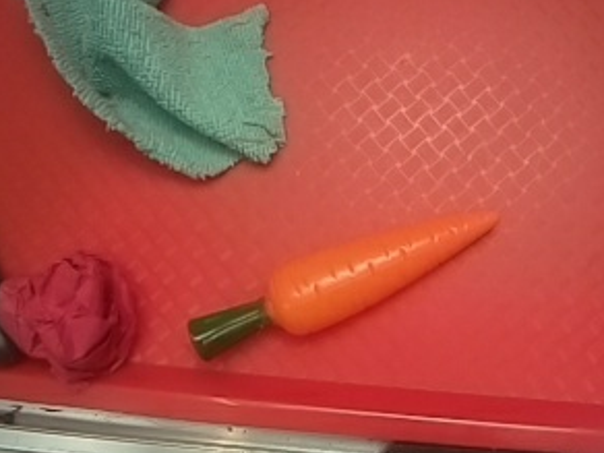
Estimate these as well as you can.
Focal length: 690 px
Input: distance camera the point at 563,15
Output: about 29.2cm
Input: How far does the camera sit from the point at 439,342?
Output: about 28.3cm
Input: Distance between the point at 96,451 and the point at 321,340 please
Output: about 10.8cm
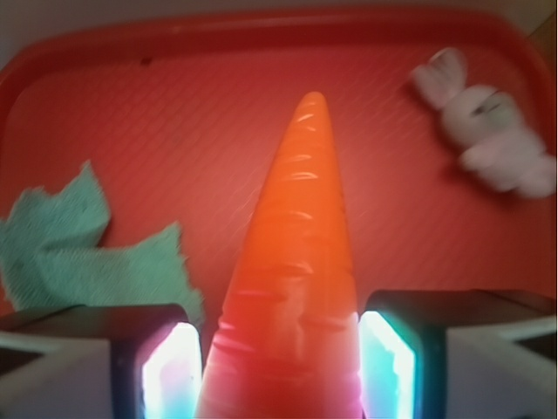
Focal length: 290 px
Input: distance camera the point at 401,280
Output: about 18.4cm
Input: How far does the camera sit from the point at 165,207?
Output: about 19.1cm
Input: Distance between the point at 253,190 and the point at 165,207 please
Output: about 6.0cm
